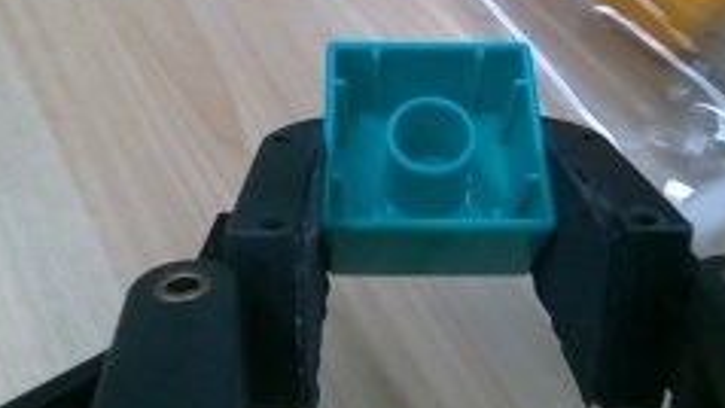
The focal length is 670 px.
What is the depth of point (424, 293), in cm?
15.1
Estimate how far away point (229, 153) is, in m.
0.168
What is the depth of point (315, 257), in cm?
8.0
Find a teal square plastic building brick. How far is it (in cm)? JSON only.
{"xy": [434, 193], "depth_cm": 9.1}
